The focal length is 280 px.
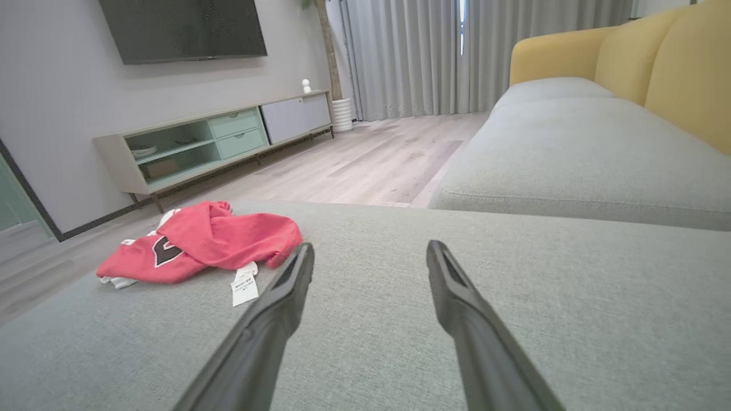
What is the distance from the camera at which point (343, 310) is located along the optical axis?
0.248 metres

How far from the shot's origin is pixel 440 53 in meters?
3.158

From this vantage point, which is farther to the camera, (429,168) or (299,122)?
(299,122)

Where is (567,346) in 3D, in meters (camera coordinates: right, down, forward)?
(0.135, 0.079, 0.186)

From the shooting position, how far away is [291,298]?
8.4 cm

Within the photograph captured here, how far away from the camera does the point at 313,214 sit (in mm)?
469

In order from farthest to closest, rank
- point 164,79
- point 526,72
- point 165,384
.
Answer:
point 526,72 > point 164,79 > point 165,384

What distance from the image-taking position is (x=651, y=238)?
28.6 centimetres

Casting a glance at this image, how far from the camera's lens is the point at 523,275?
251 mm

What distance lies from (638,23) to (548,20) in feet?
5.679

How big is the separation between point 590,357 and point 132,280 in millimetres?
479

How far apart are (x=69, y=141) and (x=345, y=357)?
221.3cm

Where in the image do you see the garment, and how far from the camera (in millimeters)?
(205, 242), 336 millimeters

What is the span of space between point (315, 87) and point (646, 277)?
3.517 meters

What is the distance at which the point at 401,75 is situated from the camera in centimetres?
345.4

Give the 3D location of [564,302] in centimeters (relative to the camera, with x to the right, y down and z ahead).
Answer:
(15.6, 5.8, 21.8)

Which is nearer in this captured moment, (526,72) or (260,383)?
(260,383)

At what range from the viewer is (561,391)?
161mm
